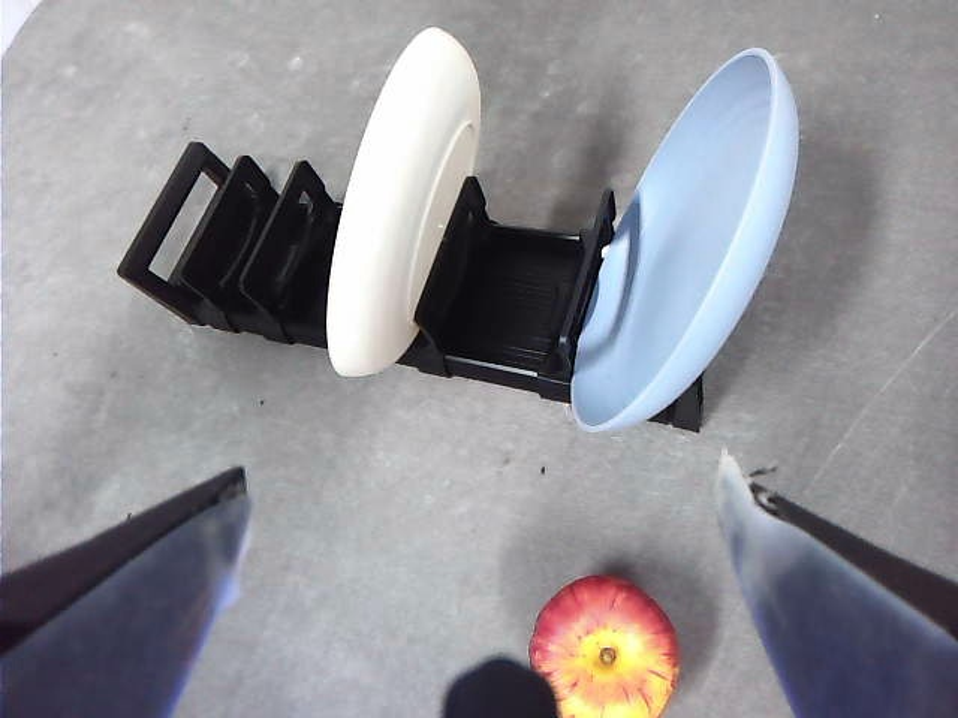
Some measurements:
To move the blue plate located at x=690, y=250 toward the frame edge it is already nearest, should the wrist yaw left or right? left
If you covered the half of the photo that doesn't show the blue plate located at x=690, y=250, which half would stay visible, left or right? right
